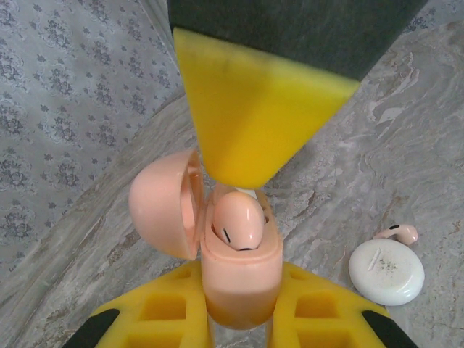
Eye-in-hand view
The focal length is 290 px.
In the photo, is the white round disc further right or further left than the pink charging case at column 239, row 262?
right

Using the white round disc as the anchor, say whether the pink earbud is right or left of it in the image.
left

If the robot picked up the lid, which horizontal direction would it need to carry it to reach the pink earbud?
right

With respect to the image's vertical axis, is the pink charging case at column 239, row 262 displaced down or up from the lid?
down

With respect to the camera, is the lid moved farther or closer when it's brought to the white round disc?
farther

Which direction in the image, down or up, should the white round disc be moved toward the lid?
up

does moving the pink charging case at column 239, row 262 to the white round disc mean bringing it closer to the camera or farther from the camera?
farther

